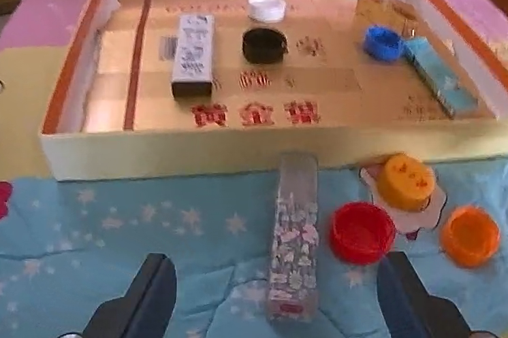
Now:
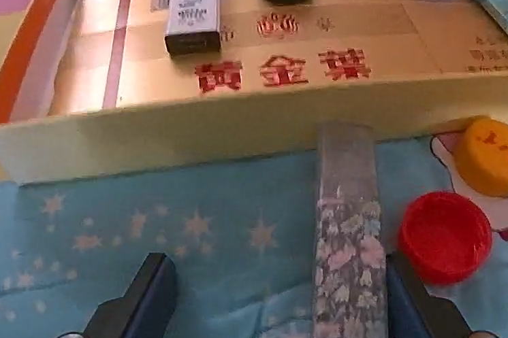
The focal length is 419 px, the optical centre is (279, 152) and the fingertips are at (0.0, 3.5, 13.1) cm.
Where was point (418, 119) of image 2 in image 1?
[352, 153]
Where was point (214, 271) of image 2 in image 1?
[202, 245]
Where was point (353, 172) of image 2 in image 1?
[301, 186]
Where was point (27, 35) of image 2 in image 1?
[67, 69]
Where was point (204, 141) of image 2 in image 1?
[198, 160]
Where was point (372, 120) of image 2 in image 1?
[318, 153]
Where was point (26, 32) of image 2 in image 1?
[67, 67]
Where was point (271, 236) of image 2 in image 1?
[242, 224]
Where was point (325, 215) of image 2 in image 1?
[280, 209]
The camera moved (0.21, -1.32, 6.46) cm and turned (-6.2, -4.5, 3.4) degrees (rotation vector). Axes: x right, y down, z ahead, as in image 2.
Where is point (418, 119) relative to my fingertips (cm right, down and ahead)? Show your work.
In image 1: (352, 153)
Lens distortion: too large to triangulate
Estimated depth ~ 14.7 cm
Right of the camera ~ 5.1 cm
Down from the camera ~ -1.2 cm
From the fingertips = (right, down, depth) - fingertips = (5.1, -1.2, 14.7) - (0.0, 3.5, 13.1) = (5.1, -4.7, 1.6) cm
Between the fingers? no
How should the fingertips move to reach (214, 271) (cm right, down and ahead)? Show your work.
In image 1: (202, 245)
Lens distortion: small
Without the rotation = (202, 245) rotated by (6.2, 4.5, -3.4) degrees = (241, 201)
Parallax in y = 201 - 271 = -70 px
Pixels from centre = 201 - 152 = 49 px
Depth = (focal length * move down - pixels from centre * move ahead) / parallax = (419 * (-1.32) - 49 * 6.46) / (-70) = (-553.08 - 316.54) / (-70) = -869.62 / (-70) = 12.4 cm
Right of the camera = (x - centre x) * depth / focal length = (214 - 279) * 12.4 / 419 = -1.9 cm
Down from the camera = (y - centre y) * depth / focal length = (271 - 152) * 12.4 / 419 = 3.5 cm
From the fingertips = (right, down, depth) - fingertips = (-1.9, 3.5, 12.4) - (0.0, 3.5, 13.1) = (-1.9, 0.0, -0.7) cm
Between the fingers? yes
